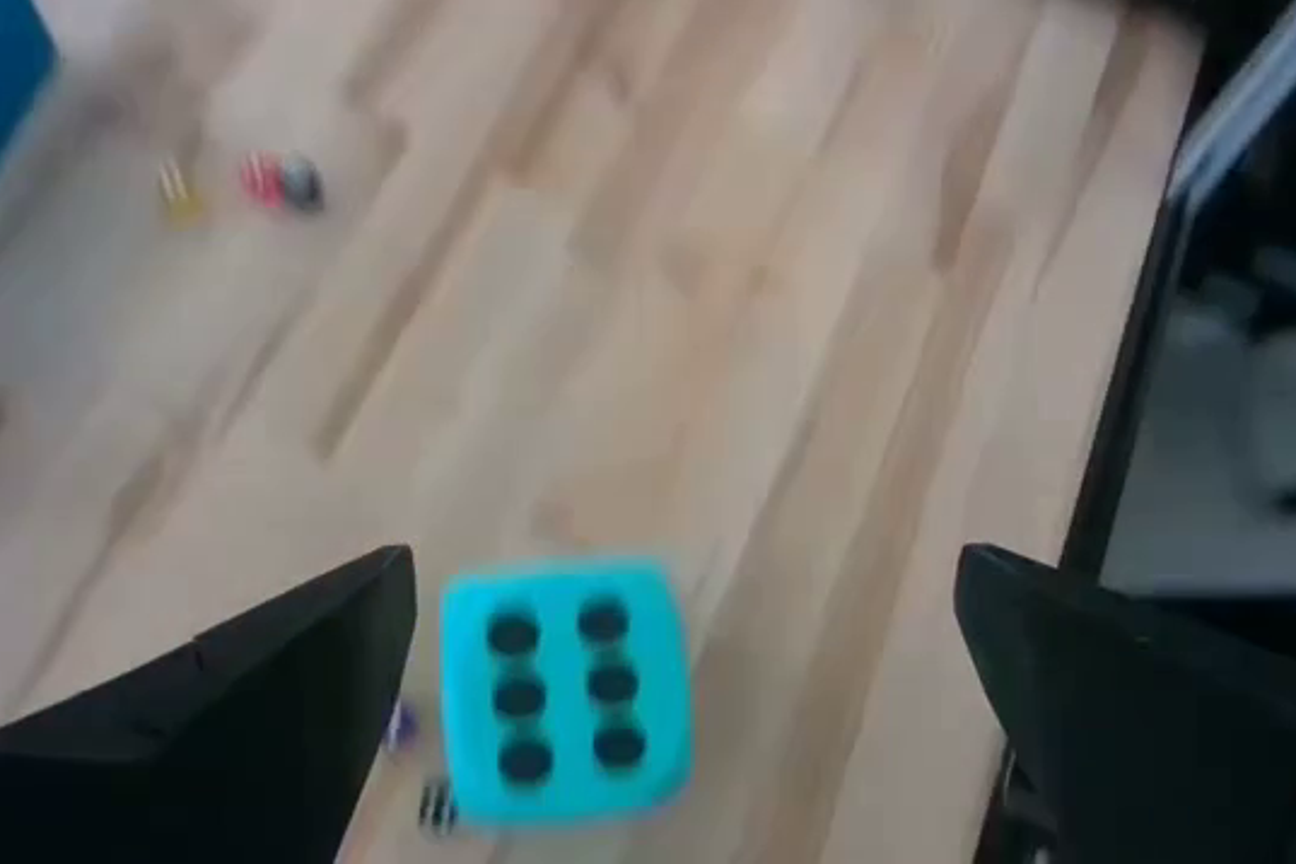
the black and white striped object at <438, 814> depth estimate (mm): 303
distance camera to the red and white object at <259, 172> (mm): 348
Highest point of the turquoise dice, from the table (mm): 81
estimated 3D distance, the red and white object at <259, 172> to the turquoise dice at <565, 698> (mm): 268
